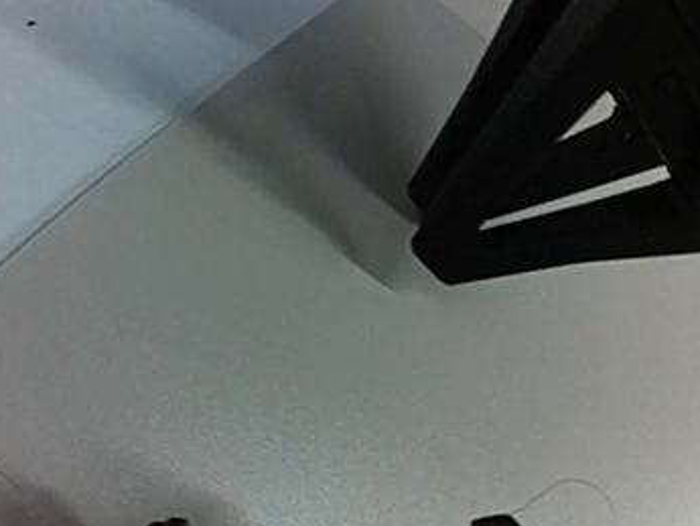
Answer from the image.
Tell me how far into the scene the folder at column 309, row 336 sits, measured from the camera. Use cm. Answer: About 15.7 cm from the camera.
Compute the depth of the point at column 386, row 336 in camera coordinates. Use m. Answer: Approximately 0.168 m.
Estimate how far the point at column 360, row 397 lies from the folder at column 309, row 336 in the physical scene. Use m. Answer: Roughly 0.019 m in a straight line.
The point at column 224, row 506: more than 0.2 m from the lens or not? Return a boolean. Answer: False
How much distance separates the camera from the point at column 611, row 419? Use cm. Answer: I'd say 19.7 cm.
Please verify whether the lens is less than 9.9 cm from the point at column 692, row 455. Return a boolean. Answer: False
